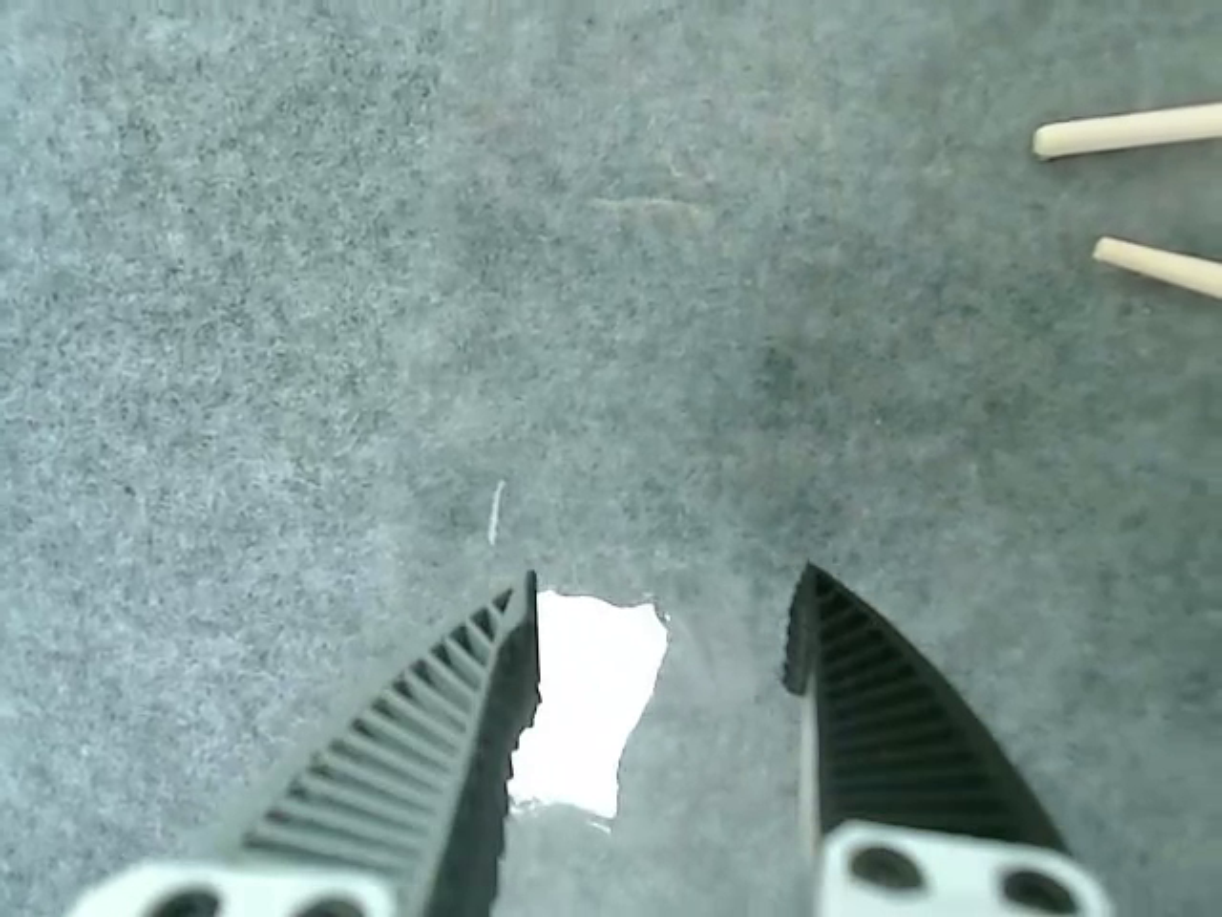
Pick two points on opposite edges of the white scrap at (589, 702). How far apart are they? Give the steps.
Real span ~ 4.6 cm
Opposite edges: (573, 807), (605, 601)
Span in the image = sqrt((605 - 573)**2 + (807 - 601)**2) = 208 px
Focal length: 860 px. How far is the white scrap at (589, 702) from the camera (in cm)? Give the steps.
Distance from the camera = focal length * real span / span in the image = 860 * 4.6 / 208 = 19.0 cm
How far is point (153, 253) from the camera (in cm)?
19.7
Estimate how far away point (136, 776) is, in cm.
20.8
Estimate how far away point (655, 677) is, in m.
0.183
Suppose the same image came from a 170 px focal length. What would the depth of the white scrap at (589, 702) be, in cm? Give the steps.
Distance from the camera = focal length * real span / span in the image = 170 * 4.6 / 208 = 3.8 cm
